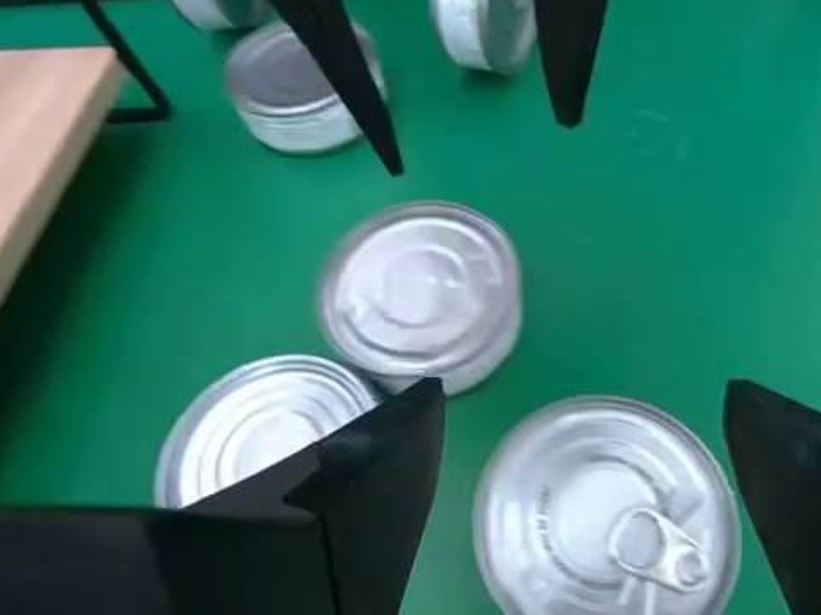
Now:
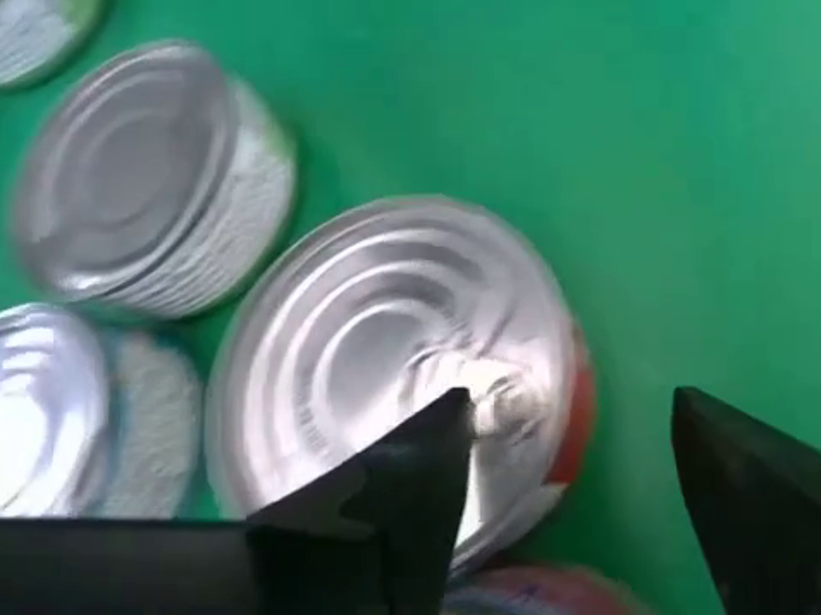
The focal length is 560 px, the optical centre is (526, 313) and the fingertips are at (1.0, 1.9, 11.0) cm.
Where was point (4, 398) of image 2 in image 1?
[284, 430]
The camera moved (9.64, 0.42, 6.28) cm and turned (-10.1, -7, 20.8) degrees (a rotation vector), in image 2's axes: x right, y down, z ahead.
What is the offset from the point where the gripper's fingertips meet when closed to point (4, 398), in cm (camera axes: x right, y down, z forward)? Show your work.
Same point in image 1: (284, 430)
Lens distortion: small
With the camera's turn undone = (284, 430) rotated by (10.1, 7, -20.8) degrees = (402, 390)
Disparity in x = 402 - 4 = 398 px
Pixels from centre = 402 - 526 = -124 px
Depth = (focal length × move right - pixels from centre × move ahead) / disparity = (560 × 9.64 - (-124) × 6.28) / 398 = (5398.4 - (-778.72)) / 398 = 6177.12 / 398 = 15.5 cm
Right of the camera ≈ -14.7 cm
Down from the camera ≈ 2.4 cm
Offset = (right, down, depth) - fingertips = (-14.7, 2.4, 15.5) - (1.0, 1.9, 11.0) = (-15.7, 0.5, 4.5) cm
Would closing now pinch that exact spot? no
